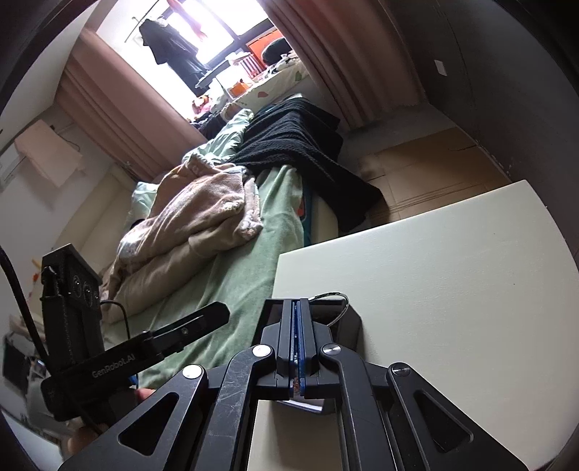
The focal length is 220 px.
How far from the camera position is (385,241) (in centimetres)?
28.6

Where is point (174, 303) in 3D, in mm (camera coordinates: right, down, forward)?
(-307, 141, 512)

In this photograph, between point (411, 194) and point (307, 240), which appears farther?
point (411, 194)

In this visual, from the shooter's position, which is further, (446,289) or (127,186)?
(127,186)

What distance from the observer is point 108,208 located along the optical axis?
166.2 cm

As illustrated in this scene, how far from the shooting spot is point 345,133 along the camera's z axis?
1400 millimetres

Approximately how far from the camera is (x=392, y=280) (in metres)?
0.25

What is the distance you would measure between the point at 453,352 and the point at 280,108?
120.5cm

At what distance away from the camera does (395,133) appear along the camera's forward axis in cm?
113.9

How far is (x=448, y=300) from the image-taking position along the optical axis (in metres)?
0.20

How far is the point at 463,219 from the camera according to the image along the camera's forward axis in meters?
0.23

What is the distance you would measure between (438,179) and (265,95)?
4.122 ft

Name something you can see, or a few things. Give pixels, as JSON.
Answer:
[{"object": "thin wire hoop", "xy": [338, 308]}]

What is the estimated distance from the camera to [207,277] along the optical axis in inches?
18.96

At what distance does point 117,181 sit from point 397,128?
260.7 centimetres

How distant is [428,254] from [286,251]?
27.8 centimetres

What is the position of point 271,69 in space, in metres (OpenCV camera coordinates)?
(-0.159, -1.364, 1.285)

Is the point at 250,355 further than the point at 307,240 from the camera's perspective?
No
